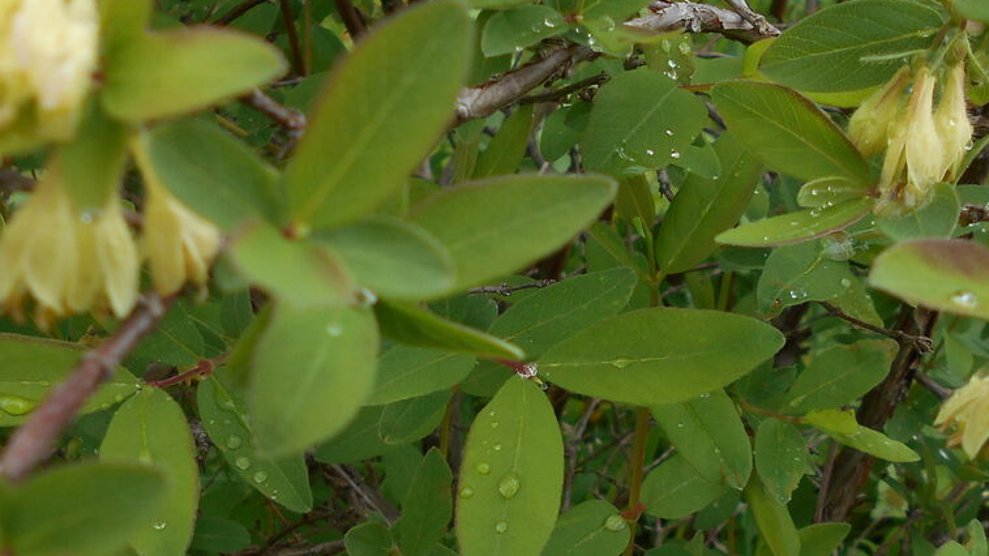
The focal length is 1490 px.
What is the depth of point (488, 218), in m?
0.184
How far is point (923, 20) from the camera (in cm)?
23.5
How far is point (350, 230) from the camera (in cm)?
17.6
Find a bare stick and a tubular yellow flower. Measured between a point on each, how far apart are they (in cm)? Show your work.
Bare stick: at (77, 392), depth ≈ 15.8 cm
Tubular yellow flower: at (25, 43), depth ≈ 15.5 cm
Offset in the image plane ≈ 3.6 cm
Depth offset = 15.8 - 15.5 = 0.3 cm
Total distance = sqrt(offset in the image plane^2 + depth offset^2) = sqrt(3.6^2 + 0.3^2) = 3.6 cm
